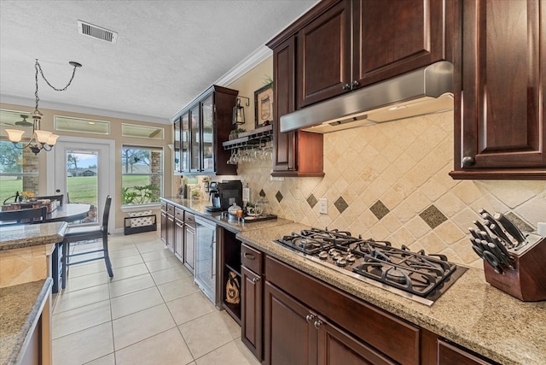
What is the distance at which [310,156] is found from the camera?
1956 millimetres

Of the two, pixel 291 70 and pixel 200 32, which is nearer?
pixel 291 70

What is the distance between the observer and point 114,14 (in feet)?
7.04

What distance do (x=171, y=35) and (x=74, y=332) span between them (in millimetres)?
3031

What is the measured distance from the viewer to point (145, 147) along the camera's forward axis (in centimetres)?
583

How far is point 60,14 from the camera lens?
2.13 m

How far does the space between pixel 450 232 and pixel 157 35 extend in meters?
3.11

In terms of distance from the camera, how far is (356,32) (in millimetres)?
1384

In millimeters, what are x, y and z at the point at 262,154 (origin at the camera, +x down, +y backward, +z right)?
(-313, -2566, -119)

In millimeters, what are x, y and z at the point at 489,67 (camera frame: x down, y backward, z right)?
(-456, -913, 856)

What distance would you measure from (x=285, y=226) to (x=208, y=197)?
2.33 metres

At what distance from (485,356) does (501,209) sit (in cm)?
77

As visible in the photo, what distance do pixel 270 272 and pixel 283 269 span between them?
0.53ft

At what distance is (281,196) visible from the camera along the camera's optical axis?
8.25 ft

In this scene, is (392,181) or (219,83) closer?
(392,181)

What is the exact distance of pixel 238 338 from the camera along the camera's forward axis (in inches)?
79.7

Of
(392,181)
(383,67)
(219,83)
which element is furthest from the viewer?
(219,83)

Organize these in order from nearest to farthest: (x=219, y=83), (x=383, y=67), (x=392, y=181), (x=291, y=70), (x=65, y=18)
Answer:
(x=383, y=67) < (x=392, y=181) < (x=291, y=70) < (x=65, y=18) < (x=219, y=83)

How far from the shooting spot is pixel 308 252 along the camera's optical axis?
139cm

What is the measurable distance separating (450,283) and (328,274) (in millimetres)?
523

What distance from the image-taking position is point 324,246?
1.49 meters

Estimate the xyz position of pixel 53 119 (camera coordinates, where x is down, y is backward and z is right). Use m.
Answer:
(-1.29, -4.72, -4.50)

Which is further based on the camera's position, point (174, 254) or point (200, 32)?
point (174, 254)
